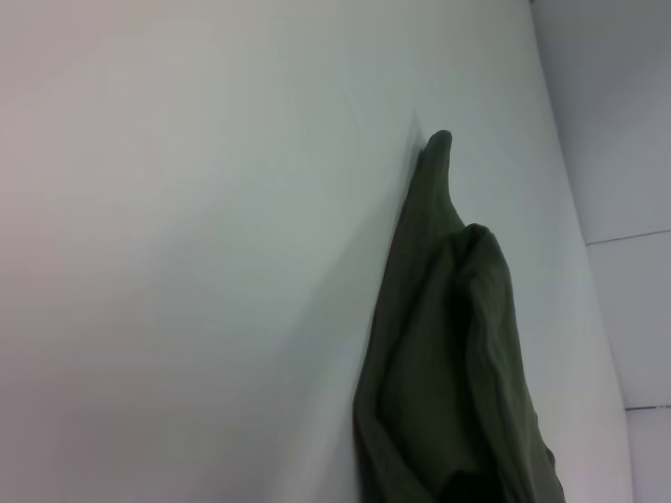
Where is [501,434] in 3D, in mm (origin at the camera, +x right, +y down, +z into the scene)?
(59, 61, 218)

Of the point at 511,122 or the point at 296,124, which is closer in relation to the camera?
the point at 296,124

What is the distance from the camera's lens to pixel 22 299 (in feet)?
0.343

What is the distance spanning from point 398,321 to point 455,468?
0.185ft

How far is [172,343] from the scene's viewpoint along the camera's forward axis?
0.443 ft

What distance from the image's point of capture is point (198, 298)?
0.476ft

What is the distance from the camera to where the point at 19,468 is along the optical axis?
0.099 meters

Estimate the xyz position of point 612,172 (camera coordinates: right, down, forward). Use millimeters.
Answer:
(412, -121, 935)

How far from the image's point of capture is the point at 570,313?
745mm

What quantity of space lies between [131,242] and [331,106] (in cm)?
12.1

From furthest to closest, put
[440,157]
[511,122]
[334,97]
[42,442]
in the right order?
1. [511,122]
2. [440,157]
3. [334,97]
4. [42,442]

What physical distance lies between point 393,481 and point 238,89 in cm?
13.0

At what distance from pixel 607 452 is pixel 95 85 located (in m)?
0.869

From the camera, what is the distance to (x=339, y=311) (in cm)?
20.9

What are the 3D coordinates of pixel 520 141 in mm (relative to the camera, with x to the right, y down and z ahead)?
(182, -108, 610)

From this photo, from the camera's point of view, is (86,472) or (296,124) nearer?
(86,472)

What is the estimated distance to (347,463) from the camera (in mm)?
197

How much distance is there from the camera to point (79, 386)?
11.1cm

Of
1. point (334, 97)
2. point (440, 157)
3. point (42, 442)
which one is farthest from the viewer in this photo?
point (440, 157)

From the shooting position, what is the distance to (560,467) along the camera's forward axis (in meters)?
0.518

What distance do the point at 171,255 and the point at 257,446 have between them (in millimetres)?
53

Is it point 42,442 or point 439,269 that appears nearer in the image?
point 42,442

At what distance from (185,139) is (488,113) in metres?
0.387
